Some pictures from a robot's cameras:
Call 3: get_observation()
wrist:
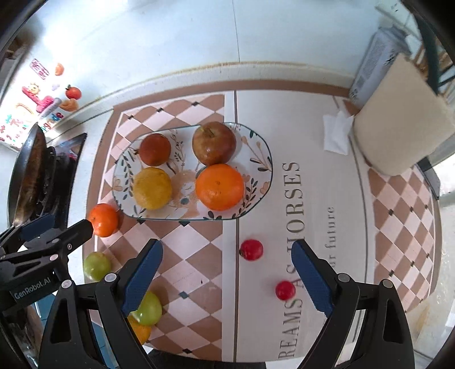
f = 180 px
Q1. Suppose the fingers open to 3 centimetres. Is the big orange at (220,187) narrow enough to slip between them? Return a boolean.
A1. False

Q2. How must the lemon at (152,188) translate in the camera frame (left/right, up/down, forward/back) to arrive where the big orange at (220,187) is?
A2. 9.4 centimetres to the right; 0.1 centimetres up; 1.0 centimetres back

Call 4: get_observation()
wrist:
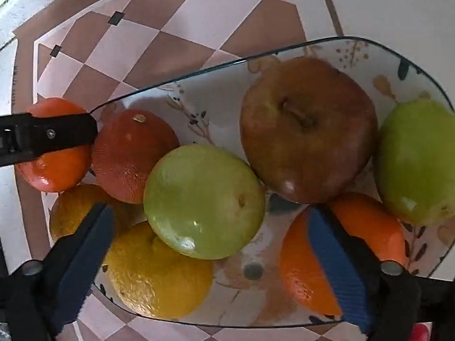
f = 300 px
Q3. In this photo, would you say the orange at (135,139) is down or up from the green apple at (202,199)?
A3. Up

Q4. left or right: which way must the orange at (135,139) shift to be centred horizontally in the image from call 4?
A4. Right

